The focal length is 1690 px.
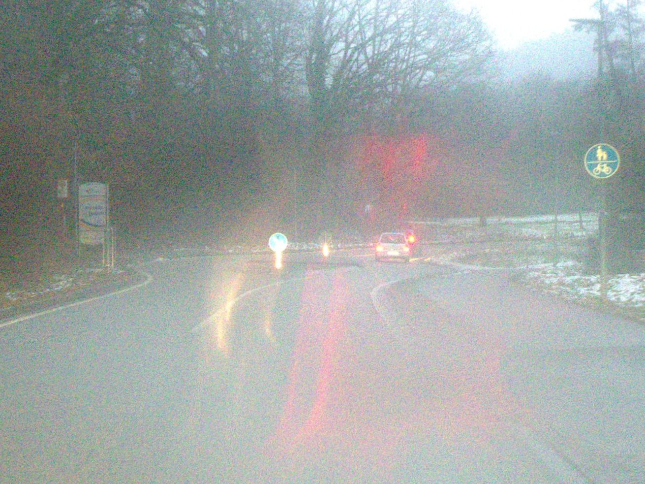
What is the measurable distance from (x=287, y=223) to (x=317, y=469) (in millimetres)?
44186

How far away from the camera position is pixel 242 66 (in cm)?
5933

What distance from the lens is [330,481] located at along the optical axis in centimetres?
1022

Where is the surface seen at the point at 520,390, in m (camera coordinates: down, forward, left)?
(1.45, 16.61, -1.95)

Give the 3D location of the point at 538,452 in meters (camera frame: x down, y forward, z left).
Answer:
(1.45, 11.69, -1.50)

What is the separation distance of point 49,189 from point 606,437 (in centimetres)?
3059

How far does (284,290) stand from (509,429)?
4224 cm

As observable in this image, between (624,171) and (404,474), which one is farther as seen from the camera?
(624,171)

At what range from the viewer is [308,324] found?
54736 mm

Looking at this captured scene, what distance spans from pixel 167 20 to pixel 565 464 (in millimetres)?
51022

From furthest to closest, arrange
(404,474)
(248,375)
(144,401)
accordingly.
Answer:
(248,375) → (144,401) → (404,474)

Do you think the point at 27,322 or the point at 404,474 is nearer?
the point at 404,474

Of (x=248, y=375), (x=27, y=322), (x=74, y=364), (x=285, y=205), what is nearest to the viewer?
(x=248, y=375)

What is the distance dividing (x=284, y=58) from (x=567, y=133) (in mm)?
31612

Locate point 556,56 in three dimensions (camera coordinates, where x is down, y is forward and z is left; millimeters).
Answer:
(-3183, 29221, -4050)

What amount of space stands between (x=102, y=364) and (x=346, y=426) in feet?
18.2

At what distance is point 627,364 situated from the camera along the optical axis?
1891 centimetres

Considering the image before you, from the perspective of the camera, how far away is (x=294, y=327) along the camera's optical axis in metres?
54.8

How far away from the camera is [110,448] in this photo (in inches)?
455

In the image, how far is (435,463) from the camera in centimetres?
1074

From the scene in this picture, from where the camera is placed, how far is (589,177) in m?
29.3

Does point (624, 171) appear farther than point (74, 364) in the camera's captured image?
Yes

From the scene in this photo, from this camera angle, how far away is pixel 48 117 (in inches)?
1641
